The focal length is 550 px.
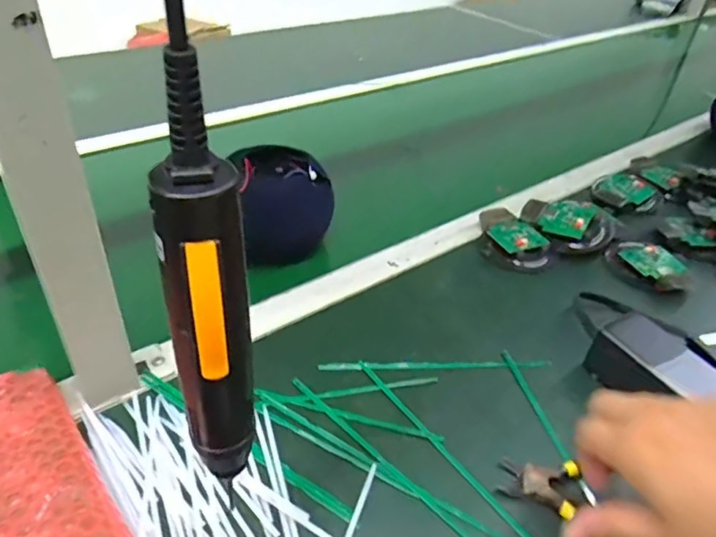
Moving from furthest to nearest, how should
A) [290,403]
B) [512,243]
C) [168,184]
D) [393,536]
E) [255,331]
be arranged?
[512,243]
[255,331]
[290,403]
[393,536]
[168,184]

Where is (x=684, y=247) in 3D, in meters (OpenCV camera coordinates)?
(0.397, -0.025, 0.670)

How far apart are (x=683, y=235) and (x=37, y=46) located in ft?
2.27

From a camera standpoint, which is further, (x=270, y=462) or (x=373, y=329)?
(x=373, y=329)

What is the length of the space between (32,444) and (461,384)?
12.87 inches

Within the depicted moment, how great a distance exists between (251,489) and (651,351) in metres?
0.35

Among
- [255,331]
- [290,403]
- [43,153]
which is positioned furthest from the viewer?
[255,331]

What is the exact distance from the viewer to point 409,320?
1.783ft

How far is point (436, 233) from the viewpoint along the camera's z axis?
2.198 feet

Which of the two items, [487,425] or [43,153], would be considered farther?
[487,425]

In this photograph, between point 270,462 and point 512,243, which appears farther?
point 512,243

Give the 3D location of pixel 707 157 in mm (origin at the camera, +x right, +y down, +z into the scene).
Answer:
(563, -178, 885)

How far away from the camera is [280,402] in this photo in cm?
44.8

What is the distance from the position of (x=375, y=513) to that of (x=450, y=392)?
0.13m

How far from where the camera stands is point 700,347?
18.58 inches

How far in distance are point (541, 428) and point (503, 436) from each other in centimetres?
3.3

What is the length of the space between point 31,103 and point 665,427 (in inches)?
15.38

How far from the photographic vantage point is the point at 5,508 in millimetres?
330

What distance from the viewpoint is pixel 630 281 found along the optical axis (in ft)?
2.03

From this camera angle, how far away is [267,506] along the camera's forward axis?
38.0 centimetres

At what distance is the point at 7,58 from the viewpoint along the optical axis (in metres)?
0.28

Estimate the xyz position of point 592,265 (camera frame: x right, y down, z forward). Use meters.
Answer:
(0.269, -0.003, 0.631)

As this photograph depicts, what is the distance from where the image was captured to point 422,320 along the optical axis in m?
0.55
